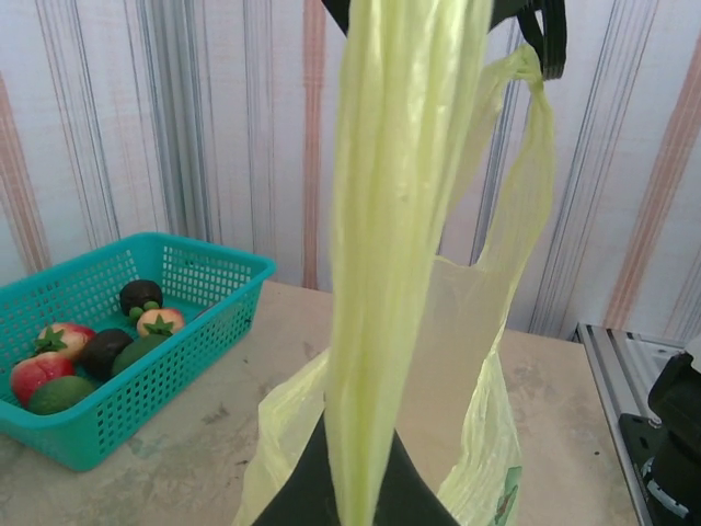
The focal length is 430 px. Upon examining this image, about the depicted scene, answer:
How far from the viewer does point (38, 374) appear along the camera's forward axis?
1.527 feet

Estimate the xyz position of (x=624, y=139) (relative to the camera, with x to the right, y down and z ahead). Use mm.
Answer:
(385, -166, 584)

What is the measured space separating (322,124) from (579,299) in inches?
20.00

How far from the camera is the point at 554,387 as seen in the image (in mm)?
557

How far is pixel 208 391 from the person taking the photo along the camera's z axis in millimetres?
519

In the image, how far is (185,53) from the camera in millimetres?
725

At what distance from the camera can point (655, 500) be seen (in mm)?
406

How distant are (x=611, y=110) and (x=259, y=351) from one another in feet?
1.93

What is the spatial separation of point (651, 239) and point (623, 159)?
128 millimetres

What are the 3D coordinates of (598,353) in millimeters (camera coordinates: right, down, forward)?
(374, 138, 626)

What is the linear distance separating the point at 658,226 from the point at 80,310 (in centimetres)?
83.5

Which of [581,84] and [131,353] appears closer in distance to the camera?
[131,353]

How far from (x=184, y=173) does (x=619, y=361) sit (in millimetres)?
788

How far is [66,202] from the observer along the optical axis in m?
0.61

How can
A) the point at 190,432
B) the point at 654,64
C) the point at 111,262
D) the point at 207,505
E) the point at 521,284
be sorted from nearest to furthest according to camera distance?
the point at 207,505, the point at 190,432, the point at 654,64, the point at 111,262, the point at 521,284

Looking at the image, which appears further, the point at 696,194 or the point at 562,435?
the point at 696,194

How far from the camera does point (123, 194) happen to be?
0.70 meters

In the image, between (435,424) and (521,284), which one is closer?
(435,424)

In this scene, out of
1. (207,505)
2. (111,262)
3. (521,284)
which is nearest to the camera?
(207,505)

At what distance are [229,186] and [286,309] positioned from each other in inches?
10.76

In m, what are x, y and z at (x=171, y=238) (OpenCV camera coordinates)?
(-0.278, -0.035, 0.679)

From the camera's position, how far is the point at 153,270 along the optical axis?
2.263ft

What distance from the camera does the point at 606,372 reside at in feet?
1.93
